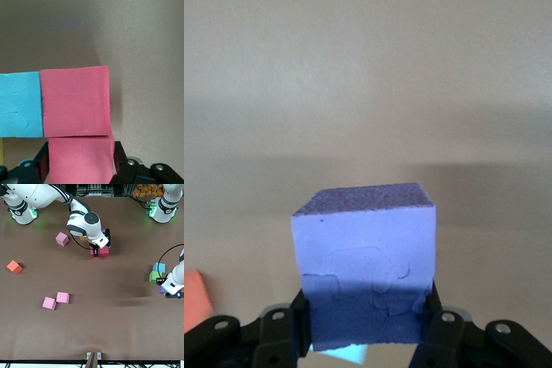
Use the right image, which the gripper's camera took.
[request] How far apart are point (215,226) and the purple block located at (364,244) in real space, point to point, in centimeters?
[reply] 30.0 centimeters
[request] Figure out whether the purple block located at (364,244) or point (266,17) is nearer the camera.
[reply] the purple block located at (364,244)
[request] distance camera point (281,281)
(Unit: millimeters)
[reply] 371 millimeters
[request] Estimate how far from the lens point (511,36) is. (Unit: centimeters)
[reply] 26.4 centimeters
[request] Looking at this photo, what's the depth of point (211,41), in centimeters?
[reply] 30.5 centimeters
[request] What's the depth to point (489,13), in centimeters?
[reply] 26.2 centimeters
